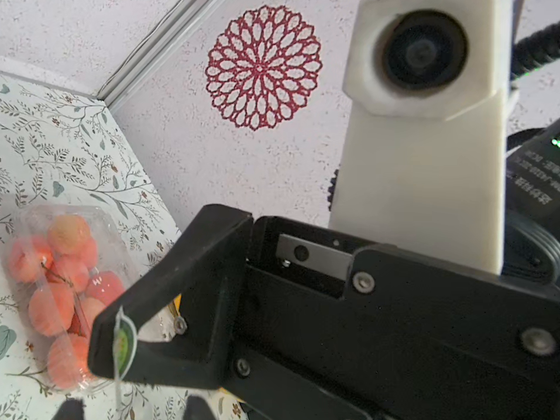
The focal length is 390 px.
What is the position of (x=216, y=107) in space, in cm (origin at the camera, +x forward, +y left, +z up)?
(74.8, 12.0, 18.3)

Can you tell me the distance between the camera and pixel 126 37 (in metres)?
0.682

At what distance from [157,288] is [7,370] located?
272 millimetres

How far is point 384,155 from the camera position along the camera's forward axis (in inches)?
5.35

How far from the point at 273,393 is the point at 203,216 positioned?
6.3 centimetres

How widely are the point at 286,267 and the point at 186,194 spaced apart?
655 mm

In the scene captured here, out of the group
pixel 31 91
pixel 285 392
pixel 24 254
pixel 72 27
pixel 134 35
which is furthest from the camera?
pixel 134 35

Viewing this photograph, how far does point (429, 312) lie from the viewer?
0.132 meters

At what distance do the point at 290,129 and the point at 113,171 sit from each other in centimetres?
31.7

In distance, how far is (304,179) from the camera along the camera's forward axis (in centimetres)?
73.6

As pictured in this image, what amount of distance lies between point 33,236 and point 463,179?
0.332 meters

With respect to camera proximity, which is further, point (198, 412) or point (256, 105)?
point (256, 105)

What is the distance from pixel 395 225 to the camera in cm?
14.2

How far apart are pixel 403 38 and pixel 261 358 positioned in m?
0.104

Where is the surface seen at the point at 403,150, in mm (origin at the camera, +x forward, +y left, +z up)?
(133, -33, 17)

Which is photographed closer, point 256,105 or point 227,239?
point 227,239

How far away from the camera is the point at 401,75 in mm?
122

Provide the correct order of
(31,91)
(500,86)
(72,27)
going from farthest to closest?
(72,27) > (31,91) > (500,86)

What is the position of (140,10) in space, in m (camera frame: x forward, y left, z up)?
(0.653, 0.241, 0.336)

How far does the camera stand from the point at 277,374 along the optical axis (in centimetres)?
14.7

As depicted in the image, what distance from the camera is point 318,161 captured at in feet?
2.388

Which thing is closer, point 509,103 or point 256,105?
point 509,103

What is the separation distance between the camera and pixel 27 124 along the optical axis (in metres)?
0.467
